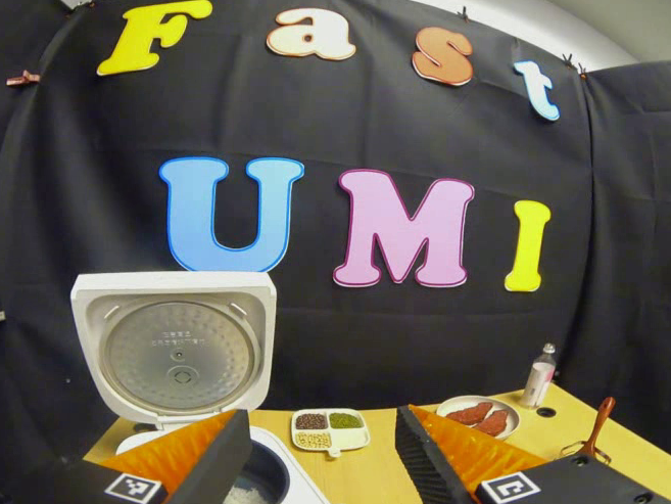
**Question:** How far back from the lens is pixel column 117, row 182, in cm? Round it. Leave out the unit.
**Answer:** 60

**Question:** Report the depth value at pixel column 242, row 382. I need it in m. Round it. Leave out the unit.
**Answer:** 0.38

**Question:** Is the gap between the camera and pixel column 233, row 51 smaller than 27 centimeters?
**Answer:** no

